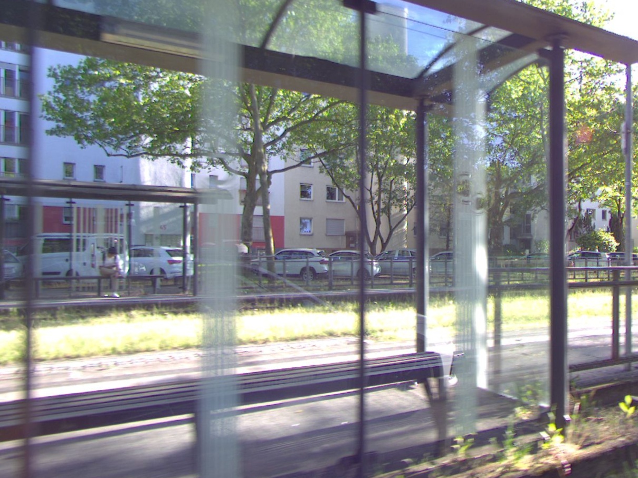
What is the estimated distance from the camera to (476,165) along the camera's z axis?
3075mm

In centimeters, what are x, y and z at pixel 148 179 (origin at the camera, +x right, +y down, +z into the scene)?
(-1045, -355, 3359)

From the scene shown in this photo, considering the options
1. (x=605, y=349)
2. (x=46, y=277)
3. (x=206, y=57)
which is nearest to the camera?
(x=206, y=57)

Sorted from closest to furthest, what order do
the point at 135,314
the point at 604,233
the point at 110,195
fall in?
1. the point at 135,314
2. the point at 110,195
3. the point at 604,233

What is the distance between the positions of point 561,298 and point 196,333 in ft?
20.6

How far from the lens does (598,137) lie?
24023 mm

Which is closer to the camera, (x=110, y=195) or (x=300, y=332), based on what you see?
(x=300, y=332)

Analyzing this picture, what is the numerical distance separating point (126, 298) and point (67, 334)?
3.57 metres

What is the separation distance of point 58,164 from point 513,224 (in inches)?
1795

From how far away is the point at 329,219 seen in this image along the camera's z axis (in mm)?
45134

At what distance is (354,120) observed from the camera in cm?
227

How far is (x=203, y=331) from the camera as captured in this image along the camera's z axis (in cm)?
835

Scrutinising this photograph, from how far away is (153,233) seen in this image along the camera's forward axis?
33583mm

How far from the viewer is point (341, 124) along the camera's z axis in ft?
7.93

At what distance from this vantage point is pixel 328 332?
870cm

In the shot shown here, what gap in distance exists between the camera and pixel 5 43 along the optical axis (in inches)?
73.0

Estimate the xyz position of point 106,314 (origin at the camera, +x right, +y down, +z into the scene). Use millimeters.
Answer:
(-4049, 1415, 10534)

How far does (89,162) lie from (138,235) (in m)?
6.62

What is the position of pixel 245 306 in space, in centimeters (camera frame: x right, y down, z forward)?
(-158, 144, 1165)

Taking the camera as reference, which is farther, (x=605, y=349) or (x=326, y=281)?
(x=326, y=281)

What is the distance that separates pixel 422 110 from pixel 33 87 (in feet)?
9.67

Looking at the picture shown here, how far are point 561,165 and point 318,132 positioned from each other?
73.8ft

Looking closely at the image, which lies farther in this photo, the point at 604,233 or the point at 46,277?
the point at 604,233
